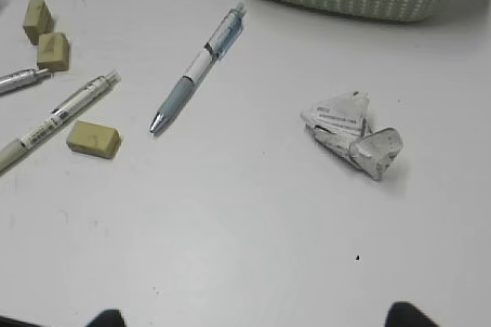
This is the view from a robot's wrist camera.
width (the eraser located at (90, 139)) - 2.3 centimeters
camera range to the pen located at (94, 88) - 41.6 centimeters
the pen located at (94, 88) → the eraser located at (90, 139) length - 5.1 centimeters
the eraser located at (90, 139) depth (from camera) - 39.0 centimeters
